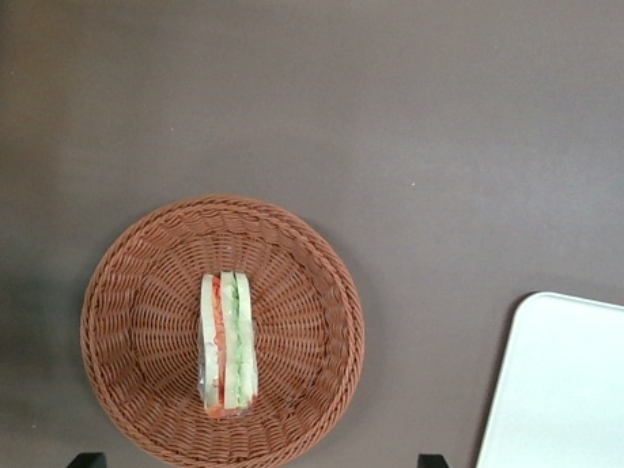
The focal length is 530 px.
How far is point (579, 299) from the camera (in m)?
0.58
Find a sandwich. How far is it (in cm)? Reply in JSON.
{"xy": [227, 343], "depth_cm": 50.7}
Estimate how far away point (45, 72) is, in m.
0.56
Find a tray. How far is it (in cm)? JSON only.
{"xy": [615, 422], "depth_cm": 59.8}
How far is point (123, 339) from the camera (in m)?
0.58
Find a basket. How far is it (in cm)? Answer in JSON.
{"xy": [139, 327], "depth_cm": 58.7}
